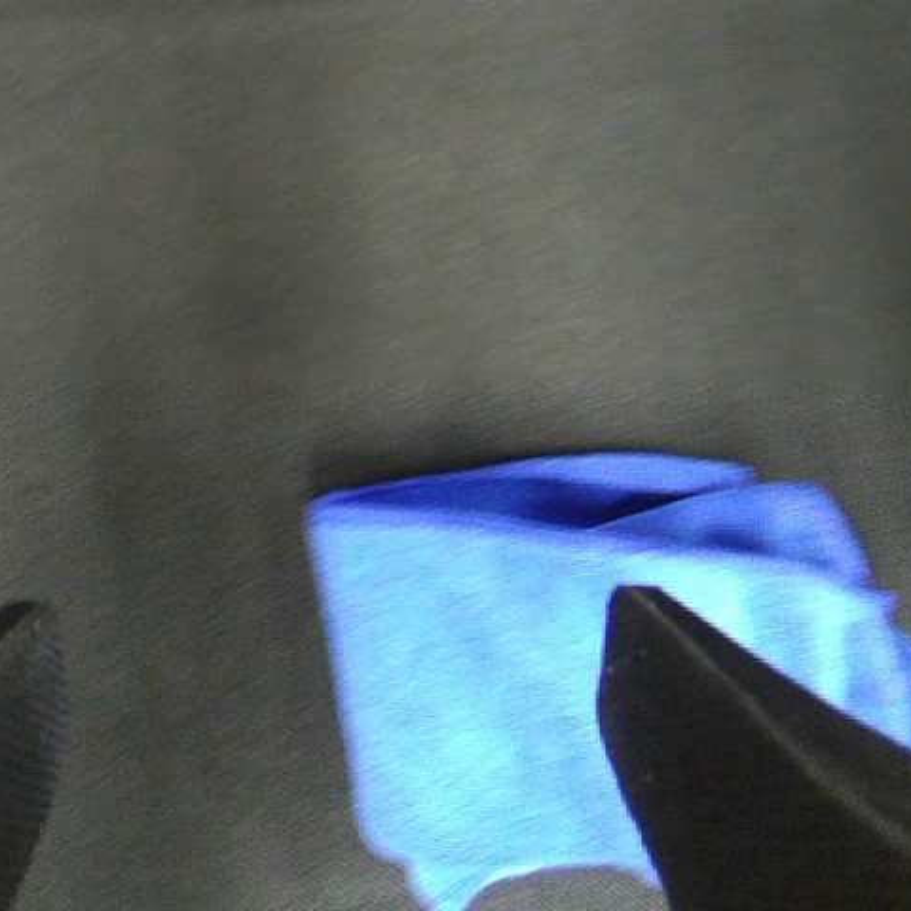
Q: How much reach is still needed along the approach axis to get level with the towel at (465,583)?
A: The towel at (465,583) is 16 centimetres ahead.
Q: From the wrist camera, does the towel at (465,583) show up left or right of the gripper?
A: It's right for the towel at (465,583).
